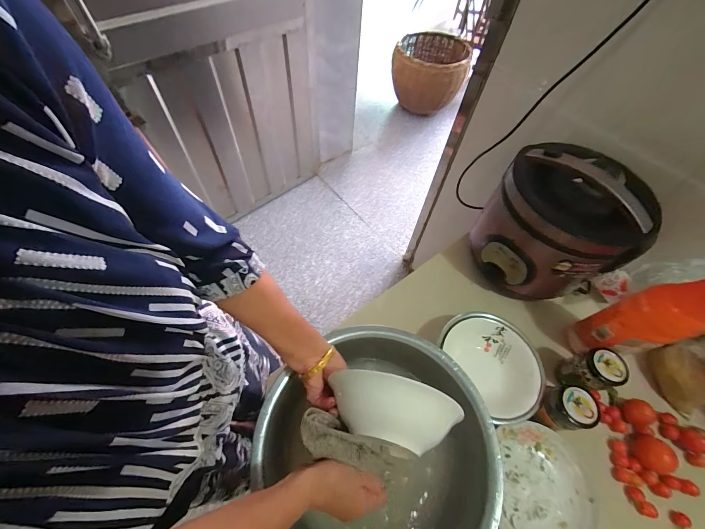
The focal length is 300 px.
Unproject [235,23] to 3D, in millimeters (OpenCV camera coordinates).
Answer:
(-360, -741, 915)

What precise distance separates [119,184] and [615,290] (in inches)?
33.44

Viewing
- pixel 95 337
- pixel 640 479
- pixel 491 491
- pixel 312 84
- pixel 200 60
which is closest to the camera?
pixel 95 337

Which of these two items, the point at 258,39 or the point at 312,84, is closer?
the point at 258,39

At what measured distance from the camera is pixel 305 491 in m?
0.322

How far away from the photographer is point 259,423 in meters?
0.431

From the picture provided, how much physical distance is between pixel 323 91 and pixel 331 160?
14.08 inches

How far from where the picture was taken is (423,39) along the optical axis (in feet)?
5.854

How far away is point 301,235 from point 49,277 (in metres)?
1.275

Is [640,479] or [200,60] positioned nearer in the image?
[640,479]

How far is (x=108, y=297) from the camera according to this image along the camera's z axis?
196mm

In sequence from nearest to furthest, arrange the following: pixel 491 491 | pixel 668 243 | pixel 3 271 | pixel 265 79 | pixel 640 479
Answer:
pixel 3 271 → pixel 491 491 → pixel 640 479 → pixel 668 243 → pixel 265 79

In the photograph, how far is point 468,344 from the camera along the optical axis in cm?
60.2

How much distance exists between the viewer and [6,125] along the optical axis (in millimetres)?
139

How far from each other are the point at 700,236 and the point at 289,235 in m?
1.278

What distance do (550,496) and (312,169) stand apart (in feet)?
5.082

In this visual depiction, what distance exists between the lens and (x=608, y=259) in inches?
19.51

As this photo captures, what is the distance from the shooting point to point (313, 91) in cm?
135.3

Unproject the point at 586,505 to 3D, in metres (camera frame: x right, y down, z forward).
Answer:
(0.352, 0.363, 0.448)

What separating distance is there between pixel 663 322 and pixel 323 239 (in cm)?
117.1

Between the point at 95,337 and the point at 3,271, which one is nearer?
the point at 3,271

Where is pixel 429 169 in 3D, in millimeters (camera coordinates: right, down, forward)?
(438, -544, 1697)

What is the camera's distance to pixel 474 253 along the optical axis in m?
0.692
